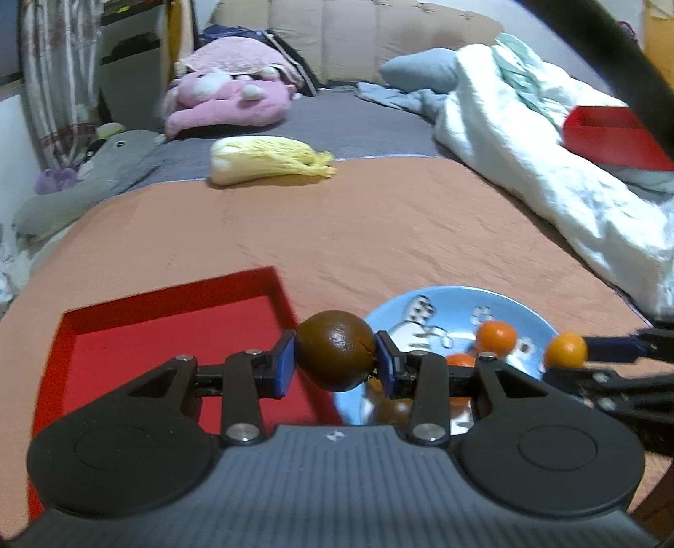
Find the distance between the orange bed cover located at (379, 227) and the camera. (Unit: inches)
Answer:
15.7 in
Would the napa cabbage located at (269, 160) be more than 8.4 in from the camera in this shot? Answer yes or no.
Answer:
Yes
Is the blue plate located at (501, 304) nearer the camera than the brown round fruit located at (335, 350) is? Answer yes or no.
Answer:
No
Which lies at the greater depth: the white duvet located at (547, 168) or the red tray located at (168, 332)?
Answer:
The white duvet
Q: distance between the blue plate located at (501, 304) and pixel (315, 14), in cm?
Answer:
185.3 cm
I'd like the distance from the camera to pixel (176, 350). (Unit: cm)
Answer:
24.8 cm
